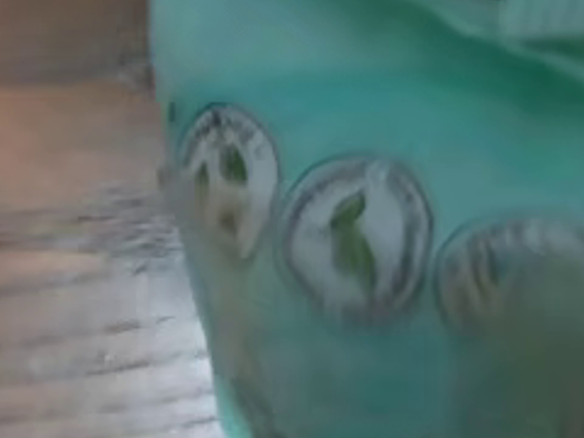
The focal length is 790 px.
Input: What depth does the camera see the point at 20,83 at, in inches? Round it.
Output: 4 inches
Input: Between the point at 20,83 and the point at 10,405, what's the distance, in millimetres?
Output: 44 millimetres
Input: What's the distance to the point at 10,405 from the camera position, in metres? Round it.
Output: 0.11 metres
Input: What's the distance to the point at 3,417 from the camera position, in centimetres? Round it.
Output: 11 centimetres
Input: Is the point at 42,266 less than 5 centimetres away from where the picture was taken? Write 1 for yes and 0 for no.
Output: 0
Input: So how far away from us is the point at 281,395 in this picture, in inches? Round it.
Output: 3 inches
